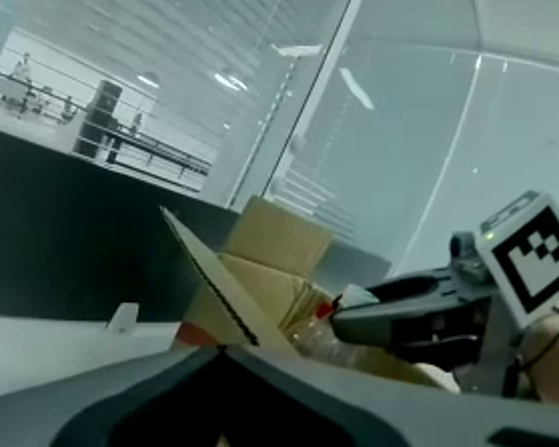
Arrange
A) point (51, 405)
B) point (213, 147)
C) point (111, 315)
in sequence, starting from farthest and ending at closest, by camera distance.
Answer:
point (213, 147), point (111, 315), point (51, 405)

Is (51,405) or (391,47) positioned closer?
(51,405)

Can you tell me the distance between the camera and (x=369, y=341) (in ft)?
0.761

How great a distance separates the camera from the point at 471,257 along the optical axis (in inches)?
8.93

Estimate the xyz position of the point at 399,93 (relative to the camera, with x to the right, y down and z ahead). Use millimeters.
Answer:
(396, -405, 911)

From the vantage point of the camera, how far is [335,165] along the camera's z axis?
2.579 feet

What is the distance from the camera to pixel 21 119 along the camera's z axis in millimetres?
281

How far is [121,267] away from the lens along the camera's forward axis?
405 mm

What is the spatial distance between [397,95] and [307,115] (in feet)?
1.574

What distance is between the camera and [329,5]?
0.561 meters

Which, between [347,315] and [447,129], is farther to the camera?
[447,129]

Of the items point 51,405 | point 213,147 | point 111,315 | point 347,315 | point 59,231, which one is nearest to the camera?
point 51,405

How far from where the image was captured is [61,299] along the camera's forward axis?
0.352 metres

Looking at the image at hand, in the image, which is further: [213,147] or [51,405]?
[213,147]

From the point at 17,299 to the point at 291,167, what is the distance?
0.558 meters

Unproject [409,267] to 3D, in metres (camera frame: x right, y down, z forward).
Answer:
(0.690, 0.237, 1.595)

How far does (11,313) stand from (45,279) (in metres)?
0.073

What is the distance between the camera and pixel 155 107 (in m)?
0.408

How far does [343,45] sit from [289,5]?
0.160m

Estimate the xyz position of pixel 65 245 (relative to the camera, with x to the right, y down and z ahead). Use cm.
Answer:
(-27.2, 3.4, 32.7)

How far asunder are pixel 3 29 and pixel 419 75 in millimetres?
1164

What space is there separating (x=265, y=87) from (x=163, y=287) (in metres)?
0.413

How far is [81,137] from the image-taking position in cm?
34.7
